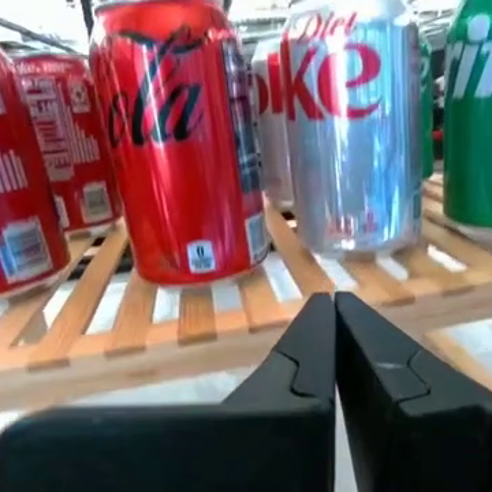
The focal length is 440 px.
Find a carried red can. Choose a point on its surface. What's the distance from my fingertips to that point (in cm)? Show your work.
Where the fingertips would meet: at (332, 320), depth ≈ 10.9 cm
Carried red can: at (168, 63), depth ≈ 16.6 cm
Ahead = object depth - fingertip depth = 16.6 - 10.9 = 5.7 cm
Right of the fingertips ≈ -5.6 cm
Down from the fingertips ≈ -8.6 cm
Total distance = √(ahead² + right² + down²) = √(5.7² + (-5.6)² + (-8.6)²) = 11.7 cm
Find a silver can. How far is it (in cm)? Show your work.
Location: (350, 59)
Edges: (287, 127), (417, 127)
Apparent size = 417 - 287 = 130 px
Physical size ≈ 6.0 cm
Depth = focal length × physical size / apparent size = 440 × 6.0 / 130 = 20.3 cm
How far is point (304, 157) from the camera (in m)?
0.211
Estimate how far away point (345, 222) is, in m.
0.211
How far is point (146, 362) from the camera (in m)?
0.167
